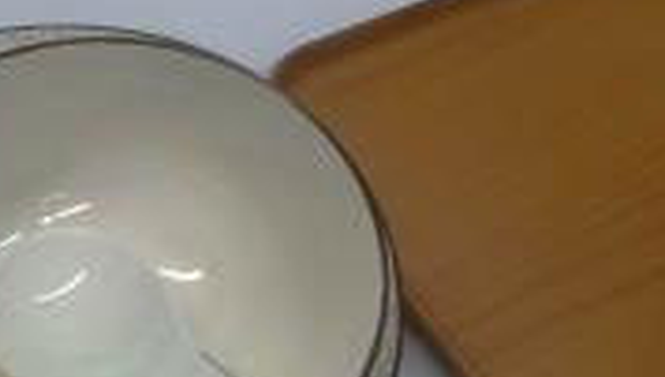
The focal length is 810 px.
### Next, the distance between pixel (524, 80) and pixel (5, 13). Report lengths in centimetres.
Approximately 20.1 cm

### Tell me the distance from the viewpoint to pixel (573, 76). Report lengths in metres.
Approximately 0.323 m

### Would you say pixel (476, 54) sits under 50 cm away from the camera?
Yep

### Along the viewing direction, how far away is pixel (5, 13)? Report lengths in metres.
Approximately 0.296 m

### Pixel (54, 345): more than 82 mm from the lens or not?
Yep

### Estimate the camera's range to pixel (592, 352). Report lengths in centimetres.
Approximately 25.0 cm

